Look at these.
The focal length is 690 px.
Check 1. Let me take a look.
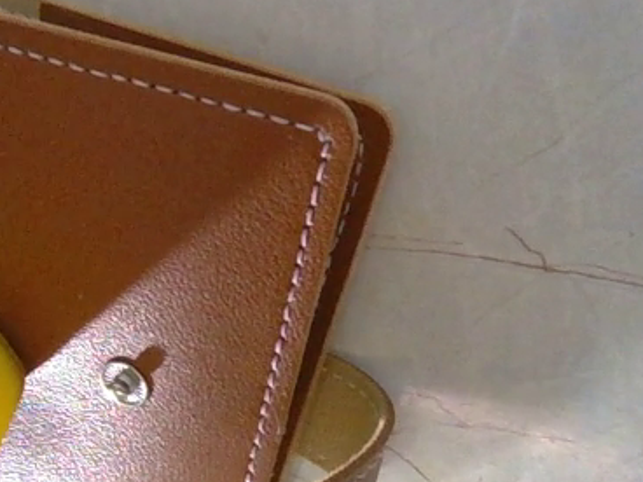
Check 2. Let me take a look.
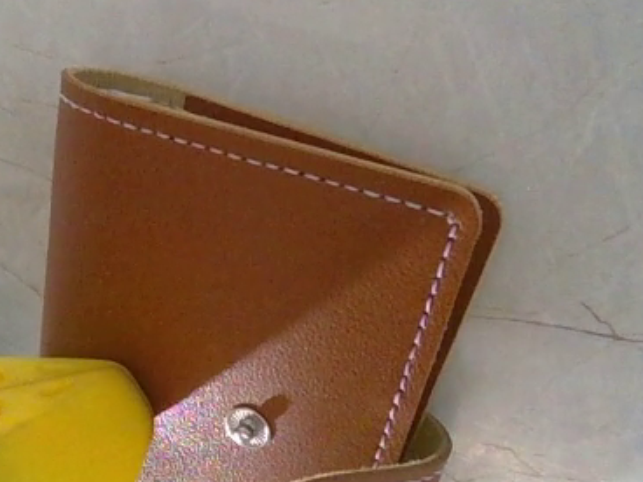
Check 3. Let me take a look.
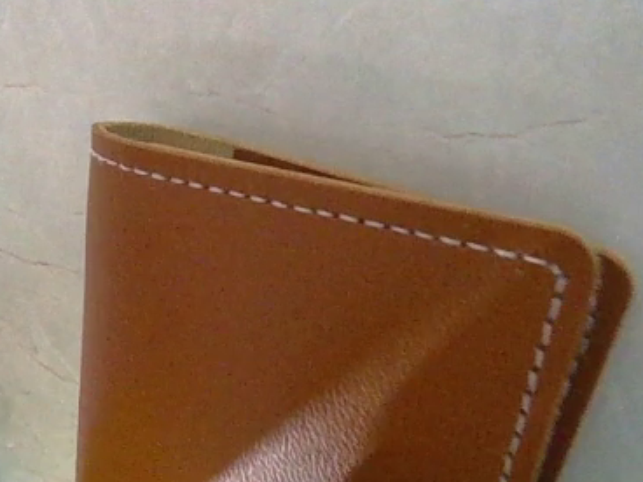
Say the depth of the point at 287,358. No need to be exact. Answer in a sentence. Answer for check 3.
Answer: The depth is 86 millimetres.
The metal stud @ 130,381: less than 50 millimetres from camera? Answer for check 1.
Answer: no
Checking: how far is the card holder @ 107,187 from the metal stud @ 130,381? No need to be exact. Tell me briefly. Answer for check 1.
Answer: approx 32 millimetres
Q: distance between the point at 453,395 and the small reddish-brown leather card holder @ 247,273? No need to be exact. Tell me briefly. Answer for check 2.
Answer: About 45 millimetres, straight-line.
